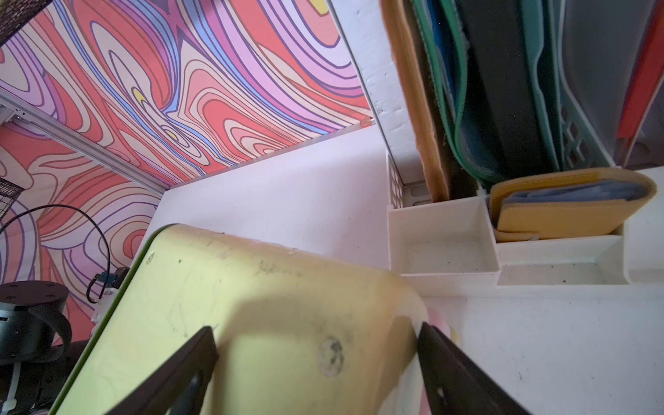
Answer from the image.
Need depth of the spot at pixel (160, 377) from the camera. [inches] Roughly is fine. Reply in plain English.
Seen from the camera, the spot at pixel (160, 377) lies at a depth of 3 inches.
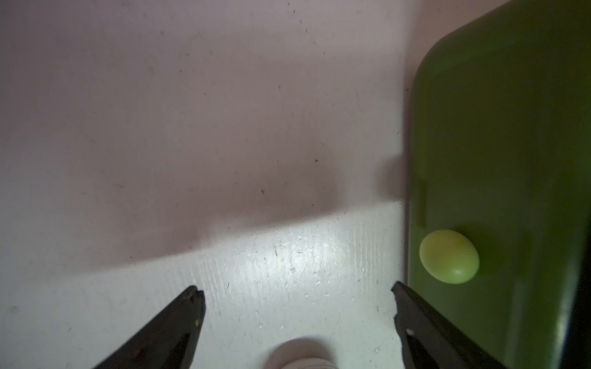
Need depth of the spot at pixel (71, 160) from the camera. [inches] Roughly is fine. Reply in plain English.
Seen from the camera, the spot at pixel (71, 160) lies at a depth of 4 inches.
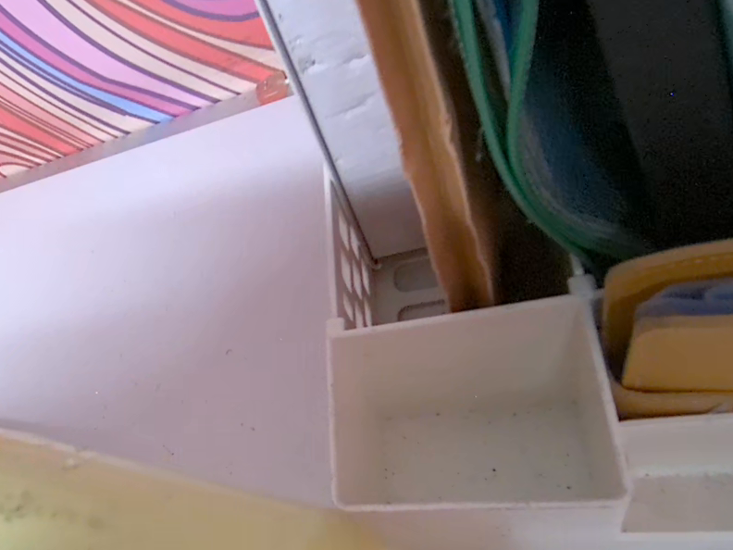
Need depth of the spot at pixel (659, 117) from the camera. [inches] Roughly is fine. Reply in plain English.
Seen from the camera, the spot at pixel (659, 117) lies at a depth of 8 inches.
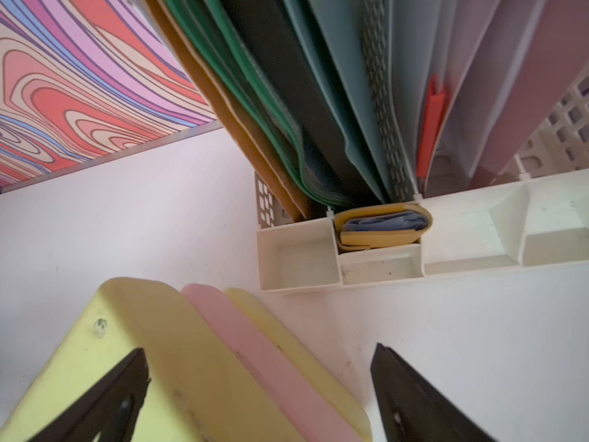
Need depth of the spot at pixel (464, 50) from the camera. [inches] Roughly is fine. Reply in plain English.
Seen from the camera, the spot at pixel (464, 50) lies at a depth of 5 inches.
